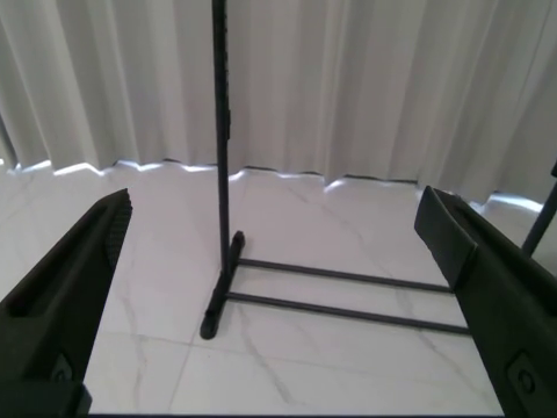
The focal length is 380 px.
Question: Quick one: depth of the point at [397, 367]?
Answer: 906 mm

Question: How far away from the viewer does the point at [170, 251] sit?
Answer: 1181 mm

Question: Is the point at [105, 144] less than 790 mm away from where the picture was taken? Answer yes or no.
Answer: No

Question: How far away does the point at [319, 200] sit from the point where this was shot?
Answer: 1484 mm

